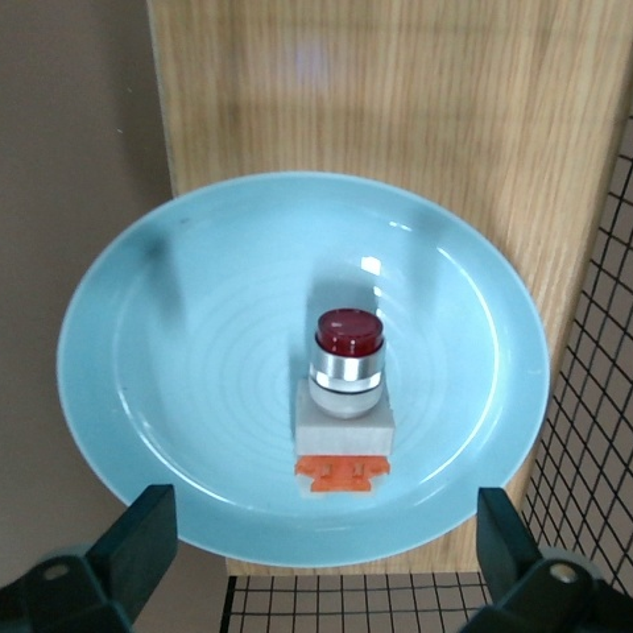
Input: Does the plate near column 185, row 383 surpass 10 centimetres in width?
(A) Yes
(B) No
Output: (A)
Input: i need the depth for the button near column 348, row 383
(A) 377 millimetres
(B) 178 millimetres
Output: (B)
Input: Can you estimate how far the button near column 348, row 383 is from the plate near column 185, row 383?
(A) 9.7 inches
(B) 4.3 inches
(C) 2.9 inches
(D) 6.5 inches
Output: (C)
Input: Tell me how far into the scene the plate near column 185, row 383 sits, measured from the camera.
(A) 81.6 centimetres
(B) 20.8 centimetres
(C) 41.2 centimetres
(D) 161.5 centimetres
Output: (B)
